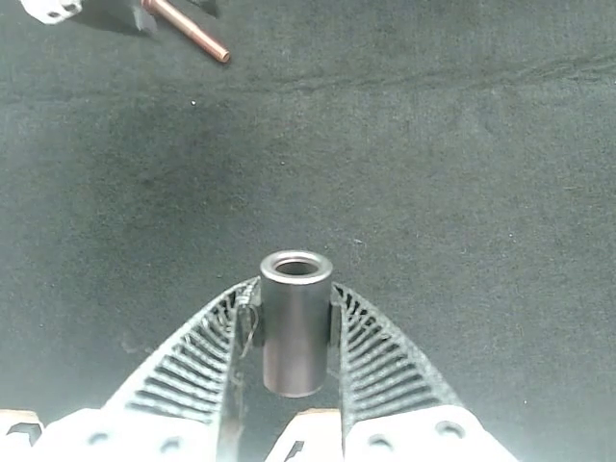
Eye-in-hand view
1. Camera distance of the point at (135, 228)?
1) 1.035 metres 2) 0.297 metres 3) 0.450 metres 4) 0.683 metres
2
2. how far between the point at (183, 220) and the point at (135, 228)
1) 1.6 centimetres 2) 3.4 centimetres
2
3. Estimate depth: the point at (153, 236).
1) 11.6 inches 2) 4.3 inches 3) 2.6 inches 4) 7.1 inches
1
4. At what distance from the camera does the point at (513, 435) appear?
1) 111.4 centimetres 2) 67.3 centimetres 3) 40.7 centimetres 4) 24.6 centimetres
4
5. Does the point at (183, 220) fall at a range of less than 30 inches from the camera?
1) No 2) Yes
2
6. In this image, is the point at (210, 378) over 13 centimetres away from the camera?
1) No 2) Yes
1
